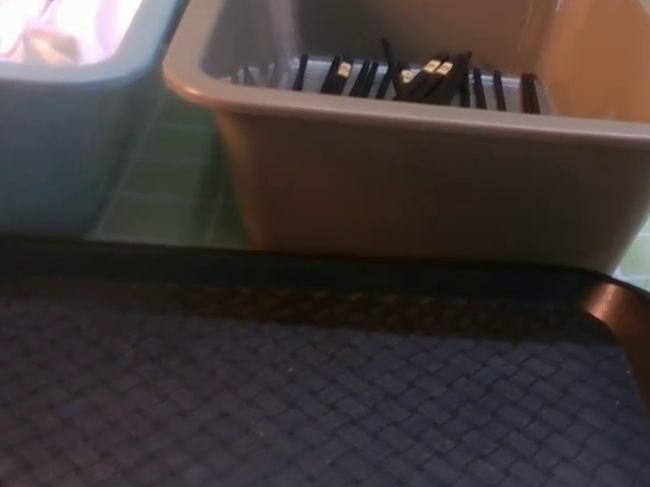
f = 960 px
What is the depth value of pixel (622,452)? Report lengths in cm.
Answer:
approximately 32.2 cm
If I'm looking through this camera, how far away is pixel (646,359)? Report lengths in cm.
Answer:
approximately 35.5 cm
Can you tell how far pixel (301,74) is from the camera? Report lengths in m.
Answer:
approximately 0.611 m
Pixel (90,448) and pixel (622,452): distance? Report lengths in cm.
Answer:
approximately 18.0 cm
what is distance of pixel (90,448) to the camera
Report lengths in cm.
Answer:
approximately 32.8 cm
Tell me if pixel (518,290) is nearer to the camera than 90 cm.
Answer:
yes
